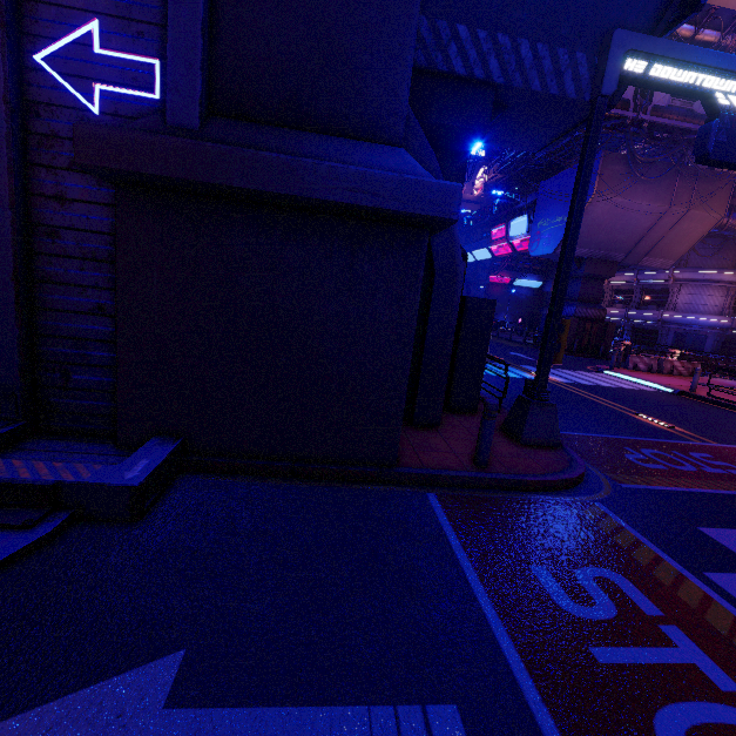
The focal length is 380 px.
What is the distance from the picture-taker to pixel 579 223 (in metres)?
6.84

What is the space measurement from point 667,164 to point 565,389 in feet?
71.4

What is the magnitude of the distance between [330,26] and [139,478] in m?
5.91

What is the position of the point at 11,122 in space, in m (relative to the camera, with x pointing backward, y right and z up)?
(-4.40, -4.18, 2.88)

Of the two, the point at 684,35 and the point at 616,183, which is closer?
the point at 684,35

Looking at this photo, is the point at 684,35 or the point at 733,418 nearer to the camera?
the point at 733,418

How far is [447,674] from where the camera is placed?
9.02 feet

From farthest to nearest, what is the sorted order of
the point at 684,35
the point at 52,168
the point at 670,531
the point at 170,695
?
the point at 684,35 → the point at 670,531 → the point at 52,168 → the point at 170,695

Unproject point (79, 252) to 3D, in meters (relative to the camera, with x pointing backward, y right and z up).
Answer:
(-4.92, -3.78, 1.51)

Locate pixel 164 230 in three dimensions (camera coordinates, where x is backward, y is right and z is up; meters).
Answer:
(-4.64, -2.51, 1.70)

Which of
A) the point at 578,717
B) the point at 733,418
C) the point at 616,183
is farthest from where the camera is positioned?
the point at 616,183

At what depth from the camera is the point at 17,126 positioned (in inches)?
176

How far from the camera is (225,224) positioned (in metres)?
4.70

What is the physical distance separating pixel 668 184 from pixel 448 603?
3296 cm

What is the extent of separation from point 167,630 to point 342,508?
223cm

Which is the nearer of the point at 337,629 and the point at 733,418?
the point at 337,629

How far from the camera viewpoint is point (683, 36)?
65.0ft

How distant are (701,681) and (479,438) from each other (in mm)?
3367

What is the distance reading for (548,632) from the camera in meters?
3.23

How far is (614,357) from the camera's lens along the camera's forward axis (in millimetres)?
21172

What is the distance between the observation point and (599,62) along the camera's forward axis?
6.47 meters

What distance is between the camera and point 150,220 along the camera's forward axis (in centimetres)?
460

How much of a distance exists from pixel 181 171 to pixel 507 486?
19.8 ft
